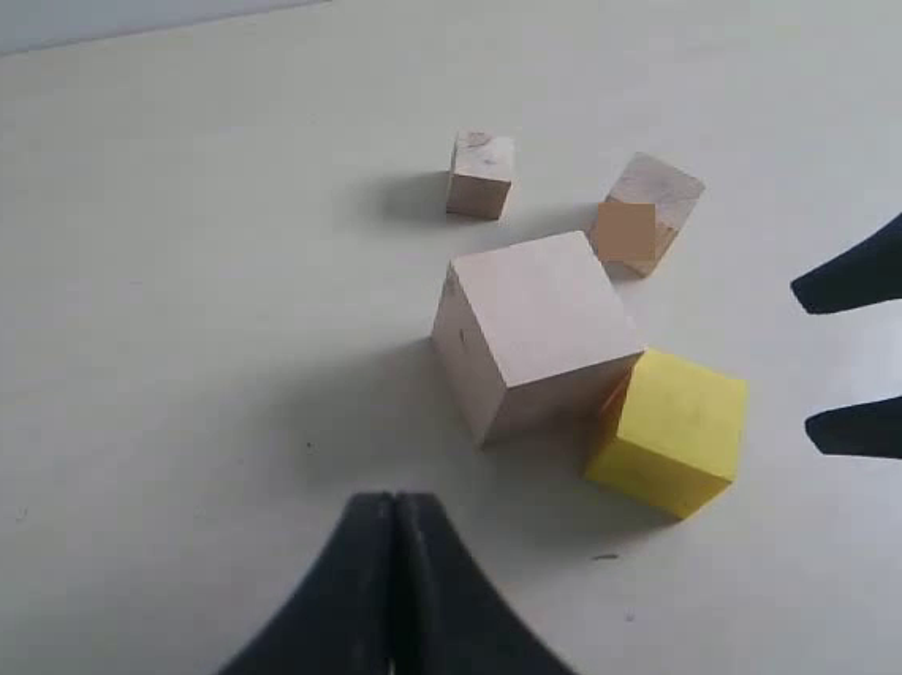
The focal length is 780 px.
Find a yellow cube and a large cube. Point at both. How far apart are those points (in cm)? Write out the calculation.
Yellow cube: pixel (671, 422), depth ~ 39.7 cm
Large cube: pixel (534, 339), depth ~ 39.0 cm
Difference in the image plane ~ 8.2 cm
Depth difference = 39.7 - 39.0 = 0.7 cm
Straight-line distance = sqrt(difference in the image plane**2 + depth difference**2) = sqrt(8.2**2 + 0.7**2) = 8.2 cm
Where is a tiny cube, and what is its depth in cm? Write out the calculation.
Position in the image: (481, 173)
Edge pixels: (474, 215), (487, 135)
Span in the image = sqrt((487 - 474)**2 + (215 - 135)**2) = 81 px
Actual span ~ 5.2 cm
Depth = focal length * actual span / span in the image = 780 * 5.2 / 81 = 50.1 cm
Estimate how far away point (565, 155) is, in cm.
56.8
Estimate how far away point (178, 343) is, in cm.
46.1
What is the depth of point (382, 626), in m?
0.083
